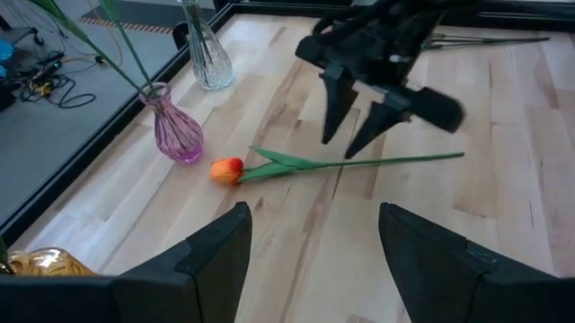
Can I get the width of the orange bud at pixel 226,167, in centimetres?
4.0 cm
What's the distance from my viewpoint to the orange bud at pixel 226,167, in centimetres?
36.6 cm, roughly.
